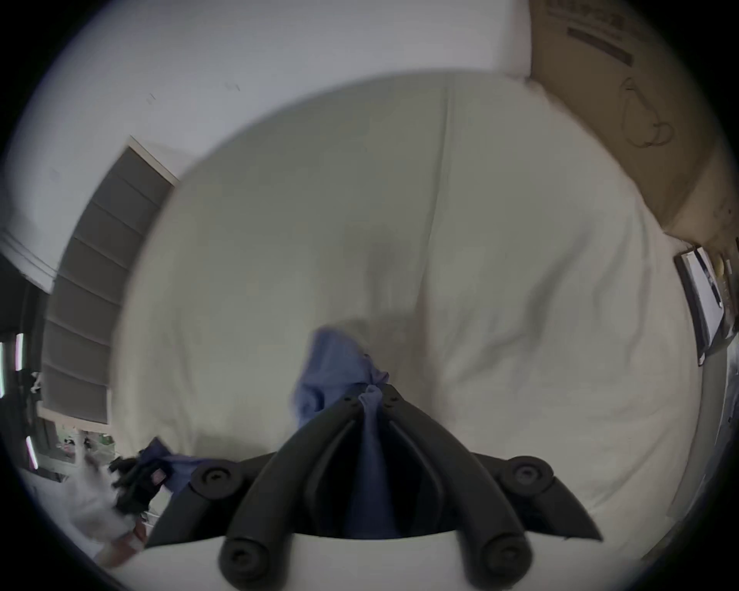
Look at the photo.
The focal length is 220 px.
Let me check the distance from the spot at x=259, y=131 to the spot at x=461, y=418. In mm, please. 759 mm
What's the range from the camera to the spot at x=259, y=131? In mm, please. 465 mm
How far does the spot at x=430, y=128 lie from the point of view of this shot? In mm, please. 250 mm
the depth at the spot at x=451, y=411? In mm, please. 136 mm
Estimate the camera's range to the spot at x=461, y=418. In mm, please. 133 mm
Ranking the spot at x=510, y=456 and the spot at x=237, y=328 by distance from the camera, which comes out farther? the spot at x=237, y=328
What's the depth of the spot at x=250, y=290 in this frame? In mm, please. 227 mm
